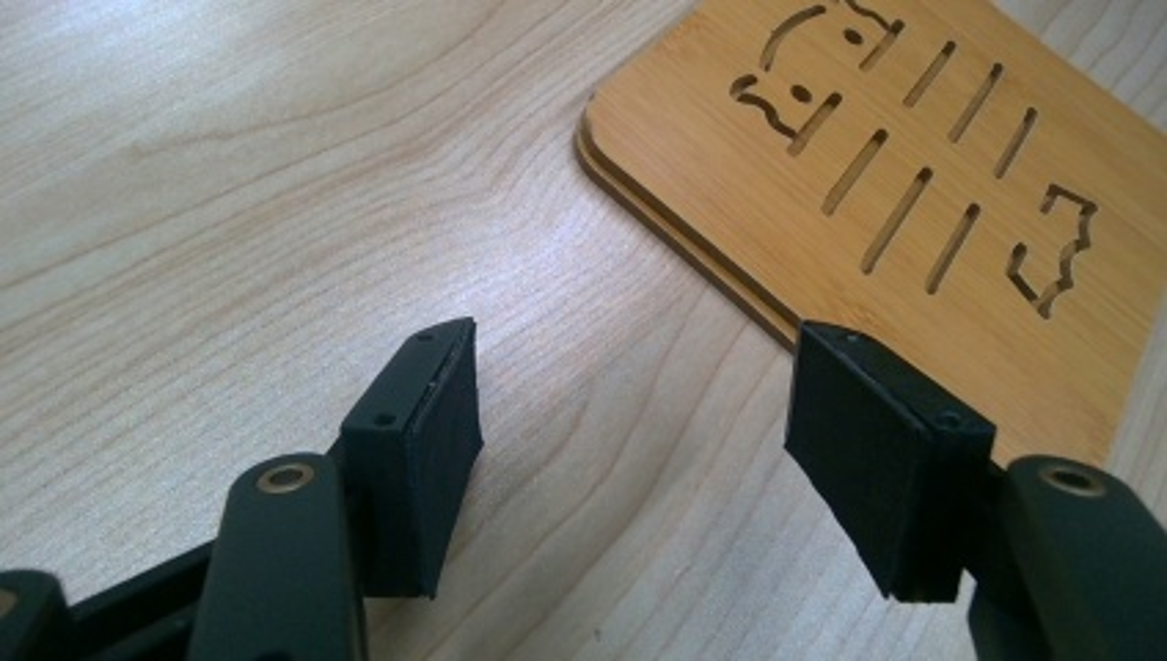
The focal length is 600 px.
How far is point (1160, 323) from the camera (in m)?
0.16
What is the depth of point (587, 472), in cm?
11.3
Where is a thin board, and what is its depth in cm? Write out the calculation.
Pixel: (901, 180)
Endpoints: (658, 43), (1152, 321)
Apparent size = √((1152 − 658)² + (321 − 43)²) = 567 px
Real size ≈ 14.2 cm
Distance = focal length × real size / apparent size = 600 × 14.2 / 567 = 15.0 cm
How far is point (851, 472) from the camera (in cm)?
7.9
